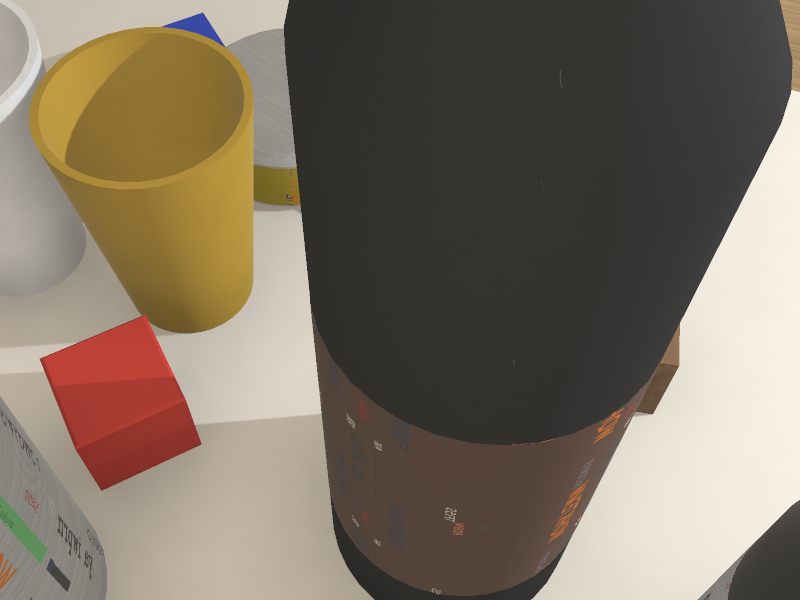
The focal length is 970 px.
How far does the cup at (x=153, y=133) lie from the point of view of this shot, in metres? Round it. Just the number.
0.38
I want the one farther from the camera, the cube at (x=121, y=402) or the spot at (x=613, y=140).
cube at (x=121, y=402)
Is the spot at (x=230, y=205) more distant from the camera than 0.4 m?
No.
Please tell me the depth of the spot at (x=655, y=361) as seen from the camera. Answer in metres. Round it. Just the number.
0.21
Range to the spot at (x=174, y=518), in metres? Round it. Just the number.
0.36
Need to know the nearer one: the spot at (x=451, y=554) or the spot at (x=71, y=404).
spot at (x=451, y=554)
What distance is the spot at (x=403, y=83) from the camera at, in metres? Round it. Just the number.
0.14
